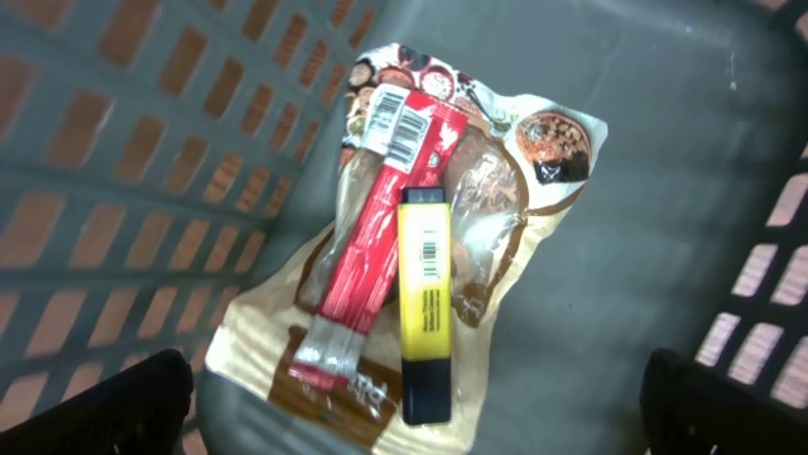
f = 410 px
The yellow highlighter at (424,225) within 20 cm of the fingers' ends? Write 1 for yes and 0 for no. 1
